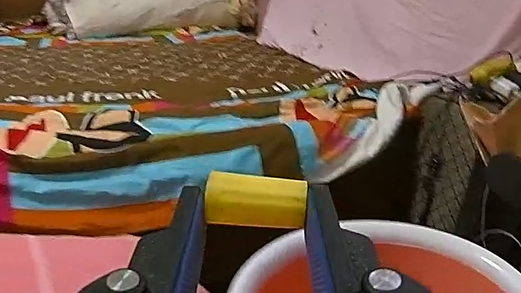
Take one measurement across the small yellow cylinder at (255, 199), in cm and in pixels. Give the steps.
Physical span ≈ 1.4 cm
Opposite edges: (253, 227), (257, 176)
Span in pixels = √((257 − 253)² + (227 − 176)²) = 51 px
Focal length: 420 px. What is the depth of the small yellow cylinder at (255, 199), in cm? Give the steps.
Depth = focal length × physical span ÷ span in pixels = 420 × 1.4 ÷ 51 = 11.5 cm
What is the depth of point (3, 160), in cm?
52.9
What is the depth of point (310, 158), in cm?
71.0
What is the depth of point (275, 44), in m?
1.763
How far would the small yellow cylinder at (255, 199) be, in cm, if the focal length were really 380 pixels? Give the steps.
Depth = focal length × physical span ÷ span in pixels = 380 × 1.4 ÷ 51 = 10.4 cm
